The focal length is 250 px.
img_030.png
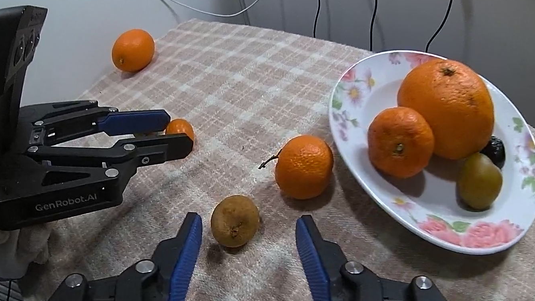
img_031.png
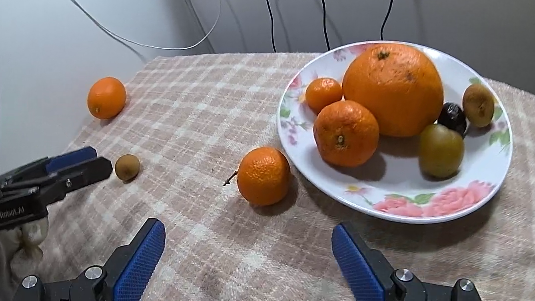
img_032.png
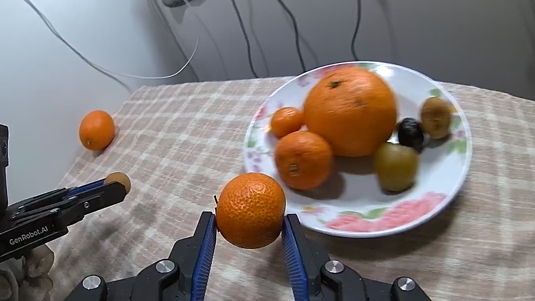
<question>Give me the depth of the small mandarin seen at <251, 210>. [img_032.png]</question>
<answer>Close to 10.3 cm.</answer>
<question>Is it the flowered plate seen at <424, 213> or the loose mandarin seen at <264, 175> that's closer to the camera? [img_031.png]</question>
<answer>The flowered plate.</answer>
